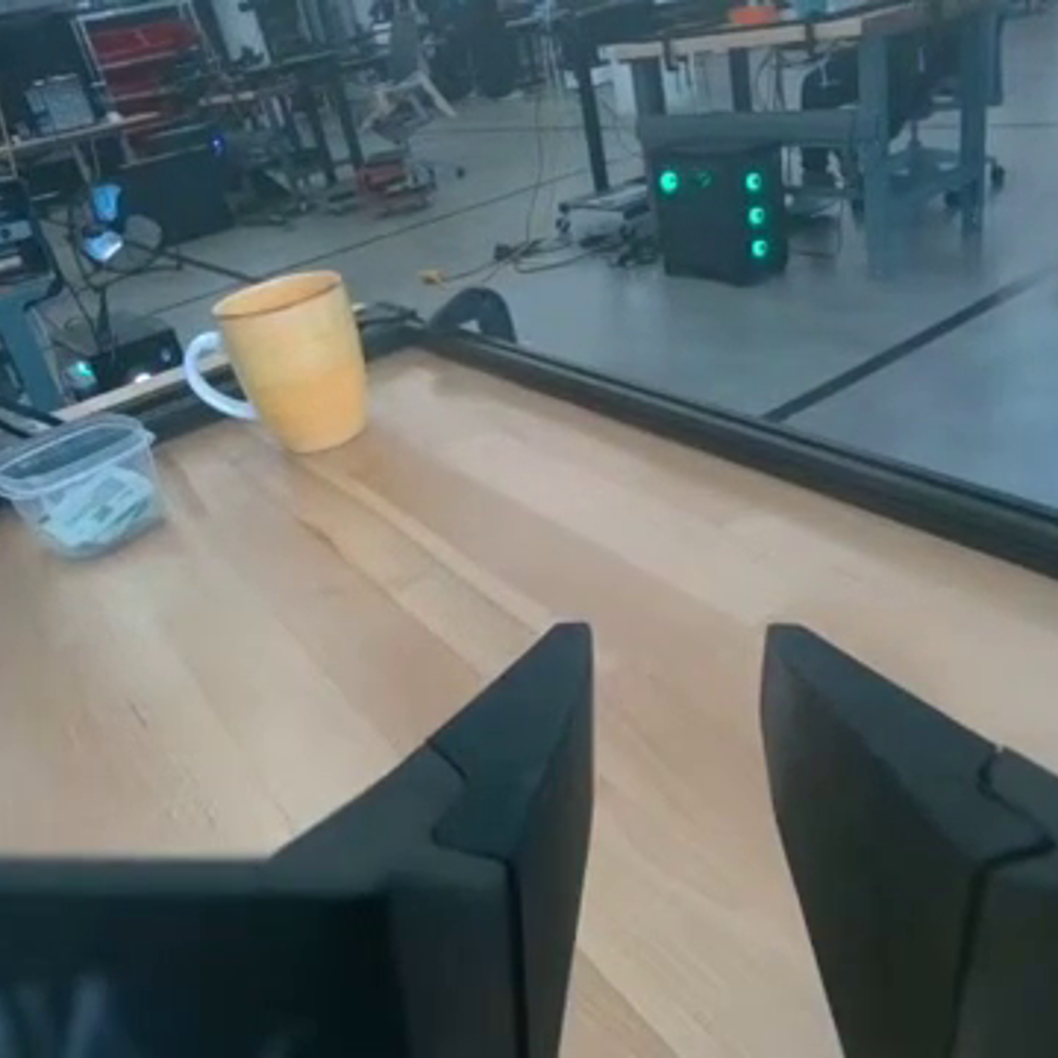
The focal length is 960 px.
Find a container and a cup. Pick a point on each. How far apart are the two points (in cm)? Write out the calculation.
Container: pixel (77, 474), depth: about 54.3 cm
Cup: pixel (286, 336), depth: about 59.6 cm
Gap in the image plane: about 13.7 cm
Depth gap = 59.6 - 54.3 = 5.3 cm
Total distance = sqrt(gap in the image plane^2 + depth gap^2) = sqrt(13.7^2 + 5.3^2) = 14.7 cm
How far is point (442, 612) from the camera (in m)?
0.45
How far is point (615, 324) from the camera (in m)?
3.44
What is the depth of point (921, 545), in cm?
42.6
